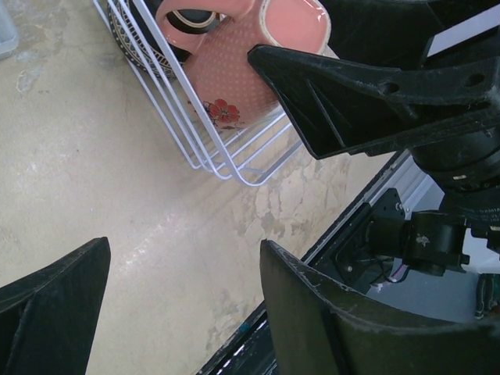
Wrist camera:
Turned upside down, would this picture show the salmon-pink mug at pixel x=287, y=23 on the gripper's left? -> yes
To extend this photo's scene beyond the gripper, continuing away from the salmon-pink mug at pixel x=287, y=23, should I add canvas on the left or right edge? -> left
